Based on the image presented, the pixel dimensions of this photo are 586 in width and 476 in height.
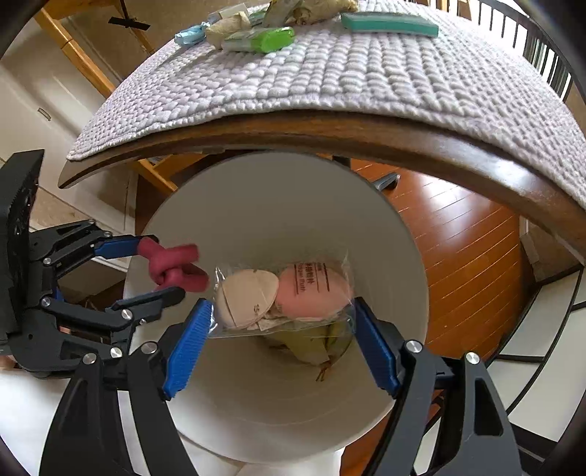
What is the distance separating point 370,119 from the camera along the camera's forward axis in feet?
0.272

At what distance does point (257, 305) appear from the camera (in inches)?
4.15

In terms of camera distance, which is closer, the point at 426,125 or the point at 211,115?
the point at 426,125

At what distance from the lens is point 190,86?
0.438 ft

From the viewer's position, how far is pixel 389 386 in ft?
0.199

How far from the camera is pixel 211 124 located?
11.0cm

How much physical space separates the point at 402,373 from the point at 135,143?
210 millimetres

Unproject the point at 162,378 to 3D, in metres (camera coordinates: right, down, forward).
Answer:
(-0.042, 0.046, 0.062)

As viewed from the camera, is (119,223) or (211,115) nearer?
(211,115)

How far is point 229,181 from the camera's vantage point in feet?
0.645

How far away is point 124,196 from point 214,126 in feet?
4.978

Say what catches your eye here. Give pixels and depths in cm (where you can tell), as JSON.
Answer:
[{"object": "yellow wrapper", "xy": [311, 344]}, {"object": "green-and-white pack", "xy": [260, 38]}, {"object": "pink sponge", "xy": [282, 297], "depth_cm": 10.6}, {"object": "quilted lilac mat", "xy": [348, 80], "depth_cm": 9.0}, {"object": "teal box", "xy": [388, 22]}, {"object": "white bin", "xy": [275, 197]}]

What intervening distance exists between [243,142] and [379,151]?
0.218 ft

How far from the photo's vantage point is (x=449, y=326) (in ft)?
2.330

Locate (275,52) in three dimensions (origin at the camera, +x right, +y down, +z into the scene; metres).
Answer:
(-0.005, -0.143, 0.120)

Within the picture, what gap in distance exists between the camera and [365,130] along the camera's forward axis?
8.2 cm

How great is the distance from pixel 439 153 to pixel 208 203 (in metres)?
0.194
